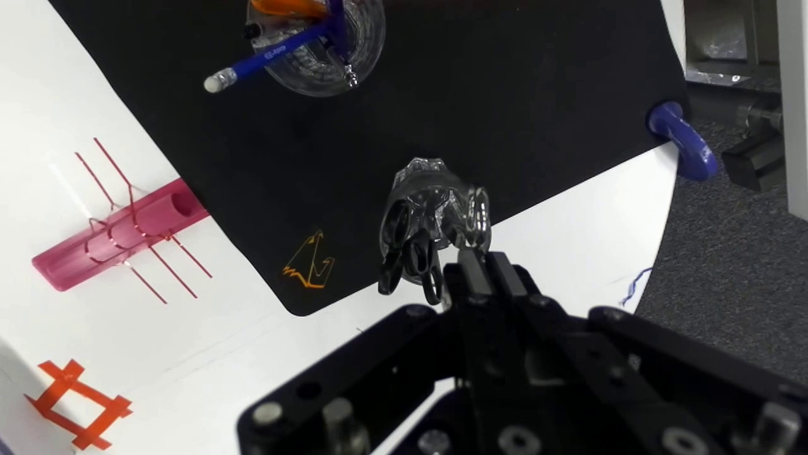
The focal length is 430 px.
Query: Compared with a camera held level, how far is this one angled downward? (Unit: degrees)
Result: 67°
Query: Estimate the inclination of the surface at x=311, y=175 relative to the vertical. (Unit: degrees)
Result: 90°
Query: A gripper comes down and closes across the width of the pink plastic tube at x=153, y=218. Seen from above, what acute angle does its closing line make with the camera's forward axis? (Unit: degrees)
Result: 27°
